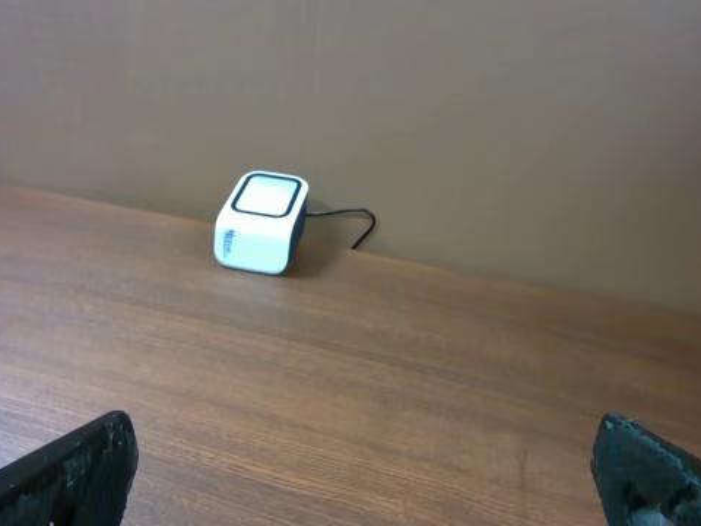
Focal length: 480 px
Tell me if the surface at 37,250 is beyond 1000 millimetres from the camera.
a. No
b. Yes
a. No
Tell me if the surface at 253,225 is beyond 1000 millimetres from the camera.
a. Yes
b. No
b. No
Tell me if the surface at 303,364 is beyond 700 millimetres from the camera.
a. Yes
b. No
b. No
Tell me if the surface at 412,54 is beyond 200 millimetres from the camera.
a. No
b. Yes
b. Yes
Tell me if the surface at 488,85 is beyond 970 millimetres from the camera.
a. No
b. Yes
a. No
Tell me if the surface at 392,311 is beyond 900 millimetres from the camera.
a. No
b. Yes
a. No
